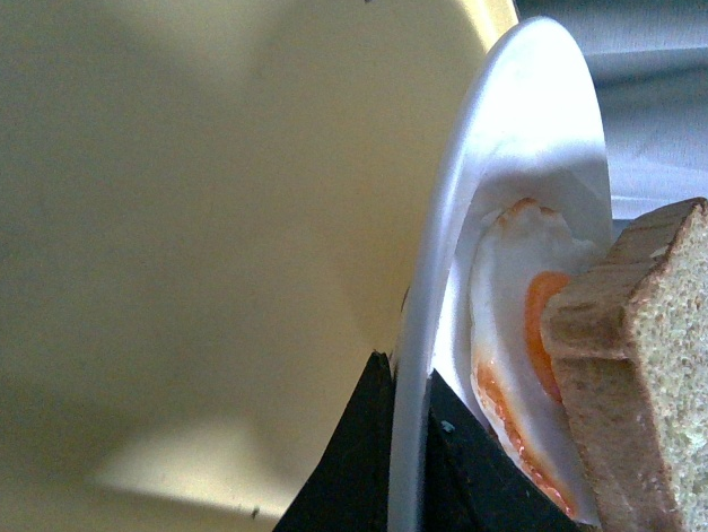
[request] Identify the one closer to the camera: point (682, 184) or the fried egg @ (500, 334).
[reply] The fried egg @ (500, 334).
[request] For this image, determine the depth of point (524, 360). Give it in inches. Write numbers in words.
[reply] Five inches.
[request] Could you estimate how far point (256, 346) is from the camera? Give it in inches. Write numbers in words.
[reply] Four inches.
